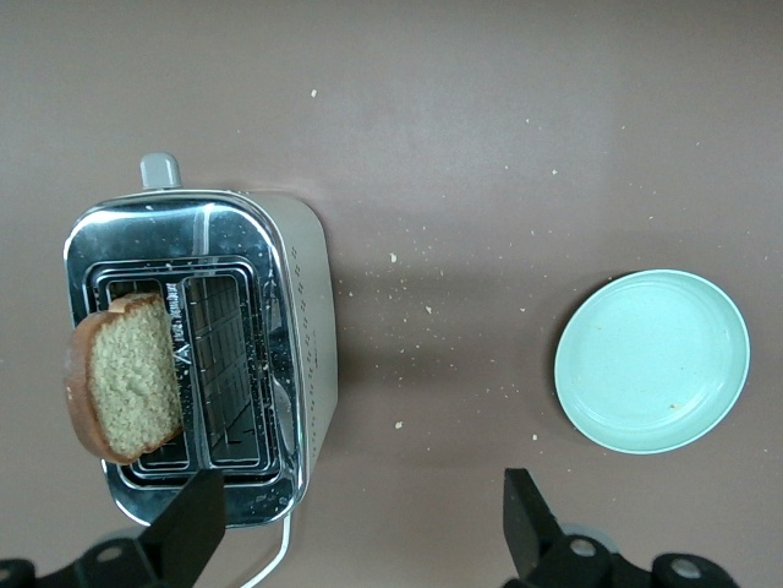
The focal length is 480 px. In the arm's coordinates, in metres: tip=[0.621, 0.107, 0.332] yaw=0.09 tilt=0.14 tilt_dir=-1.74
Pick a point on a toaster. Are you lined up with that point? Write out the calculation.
Toaster: at (235, 262)
Spot straight below the gripper: (397, 286)
Error right in the picture ≈ -0.099 m
Error up in the picture ≈ 0.053 m
Picture right, in the arm's axes = (cos(yaw), sin(yaw)) = (cos(0.09), sin(0.09)) = (0.996, 0.090)
Picture up, in the arm's axes = (-sin(yaw), cos(yaw)) = (-0.090, 0.996)
Move = error right * picture right + error up * picture up = -0.099 * (0.996, 0.090) + 0.053 * (-0.090, 0.996) = (-0.103, 0.044) m
New position = tip + move = (0.621, 0.107) + (-0.103, 0.044) = (0.518, 0.151) m
Length of the move = sqrt((-0.103)^2 + 0.044^2) = 0.112 m
Lined up (within 0.02 m)? 0.112 >= 0.02, so no
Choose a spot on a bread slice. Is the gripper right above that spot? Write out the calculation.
Bread slice: at (120, 376)
Spot straight below the gripper: (397, 286)
Error right in the picture ≈ -0.170 m
Error up in the picture ≈ -0.015 m
Picture right, in the arm's axes = (cos(yaw), sin(yaw)) = (cos(0.09), sin(0.09)) = (0.996, 0.090)
Picture up, in the arm's axes = (-sin(yaw), cos(yaw)) = (-0.090, 0.996)
Move = error right * picture right + error up * picture up = -0.170 * (0.996, 0.090) + (-0.015) * (-0.090, 0.996) = (-0.168, -0.030) m
New position = tip + move = (0.621, 0.107) + (-0.168, -0.030) = (0.453, 0.077) m
Length of the move = sqrt((-0.168)^2 + (-0.030)^2) = 0.171 m
Lined up (within 0.02 m)? 0.171 >= 0.02, so no
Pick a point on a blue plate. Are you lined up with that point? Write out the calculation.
Blue plate: at (653, 355)
Spot straight below the gripper: (397, 286)
Error right in the picture ≈ 0.272 m
Error up in the picture ≈ -0.078 m
Picture right, in the arm's axes = (cos(yaw), sin(yaw)) = (cos(0.09), sin(0.09)) = (0.996, 0.090)
Picture up, in the arm's axes = (-sin(yaw), cos(yaw)) = (-0.090, 0.996)
Move = error right * picture right + error up * picture up = 0.272 * (0.996, 0.090) + (-0.078) * (-0.090, 0.996) = (0.278, -0.053) m
New position = tip + move = (0.621, 0.107) + (0.278, -0.053) = (0.899, 0.054) m
Length of the move = sqrt(0.278^2 + (-0.053)^2) = 0.283 m
Lined up (within 0.02 m)? 0.283 >= 0.02, so no
